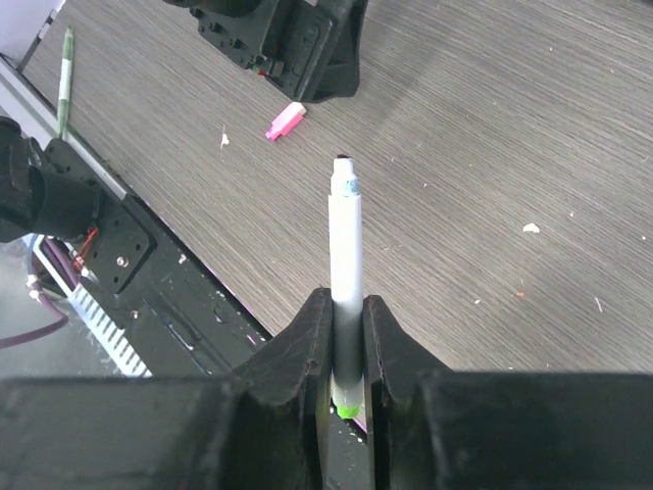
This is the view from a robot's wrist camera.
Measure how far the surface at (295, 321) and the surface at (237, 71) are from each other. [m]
0.367 metres

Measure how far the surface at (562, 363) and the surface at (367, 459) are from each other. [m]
0.154 metres

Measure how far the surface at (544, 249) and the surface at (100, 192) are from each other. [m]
0.419 metres

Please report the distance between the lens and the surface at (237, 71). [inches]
16.7 inches

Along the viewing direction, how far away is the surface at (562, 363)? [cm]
27.6 centimetres

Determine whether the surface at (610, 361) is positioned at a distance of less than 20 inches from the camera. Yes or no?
yes

